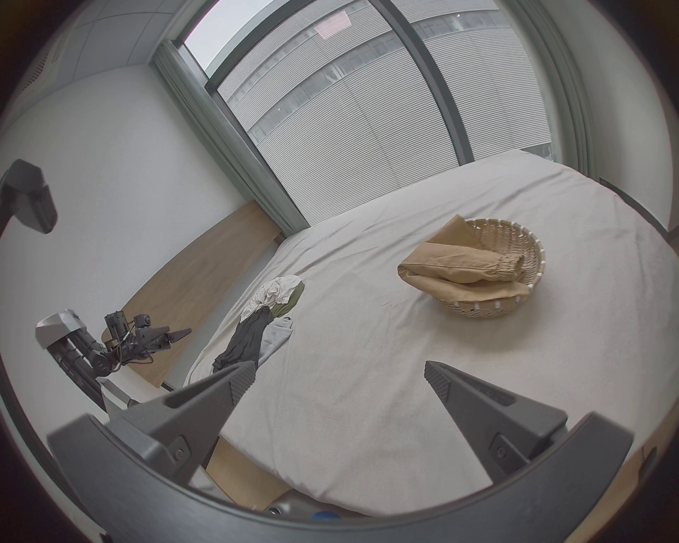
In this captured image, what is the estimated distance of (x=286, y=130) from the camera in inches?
46.58

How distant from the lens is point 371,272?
24.10 inches

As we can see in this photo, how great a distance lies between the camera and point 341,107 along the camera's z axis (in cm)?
101.0

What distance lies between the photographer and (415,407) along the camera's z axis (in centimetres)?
25.6

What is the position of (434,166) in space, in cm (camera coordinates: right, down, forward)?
(68.6, -74.9, 110.6)

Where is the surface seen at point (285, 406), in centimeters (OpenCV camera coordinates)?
(-13.3, 33.6, 38.3)

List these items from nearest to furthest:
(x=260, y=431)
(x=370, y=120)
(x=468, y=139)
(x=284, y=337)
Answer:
(x=260, y=431), (x=284, y=337), (x=468, y=139), (x=370, y=120)

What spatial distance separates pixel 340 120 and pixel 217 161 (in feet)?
3.58

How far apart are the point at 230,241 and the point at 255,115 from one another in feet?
3.51

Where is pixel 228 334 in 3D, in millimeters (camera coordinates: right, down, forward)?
(-564, 322, 823)

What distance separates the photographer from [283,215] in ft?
4.98

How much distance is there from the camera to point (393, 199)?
41.27 inches

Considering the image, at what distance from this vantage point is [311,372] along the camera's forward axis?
1.429ft

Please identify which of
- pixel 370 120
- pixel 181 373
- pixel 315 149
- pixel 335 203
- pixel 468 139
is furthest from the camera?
pixel 335 203

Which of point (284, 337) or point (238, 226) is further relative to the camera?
point (238, 226)

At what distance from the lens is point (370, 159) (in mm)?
1197

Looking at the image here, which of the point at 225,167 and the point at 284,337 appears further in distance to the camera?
the point at 225,167

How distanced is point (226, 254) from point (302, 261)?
603 mm

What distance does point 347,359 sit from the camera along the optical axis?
0.41 metres

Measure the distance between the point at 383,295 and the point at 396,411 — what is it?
0.30 m

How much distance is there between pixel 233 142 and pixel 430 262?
5.267ft

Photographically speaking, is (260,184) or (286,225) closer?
(260,184)

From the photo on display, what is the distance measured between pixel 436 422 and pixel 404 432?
56 millimetres
